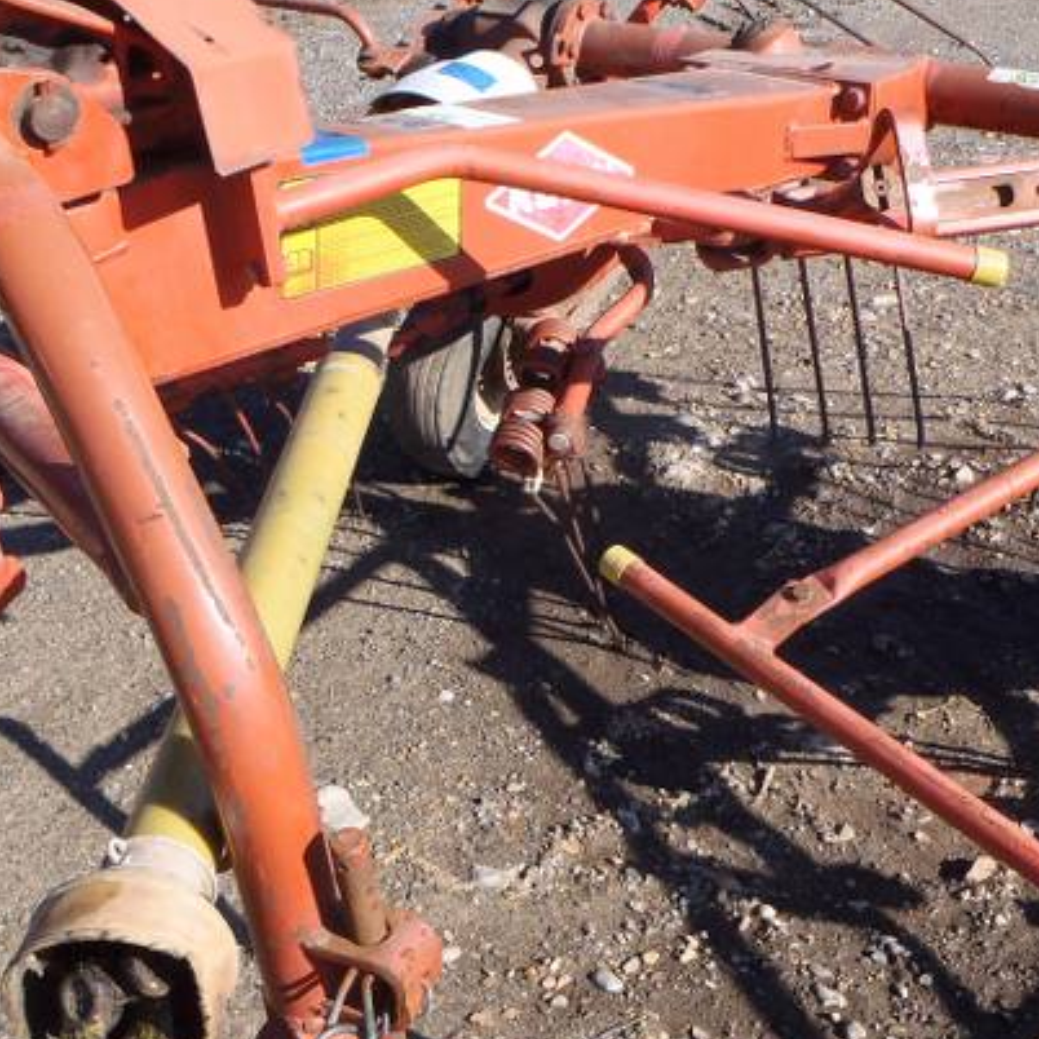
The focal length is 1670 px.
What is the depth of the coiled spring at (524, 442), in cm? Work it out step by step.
Opposite edges: (535, 387), (521, 485)
Physical span ≈ 12.4 cm
Span in pixels = √((535 − 521)² + (485 − 387)²) = 99 px
Depth = focal length × physical span ÷ span in pixels = 1670 × 12.4 ÷ 99 = 209.2 cm
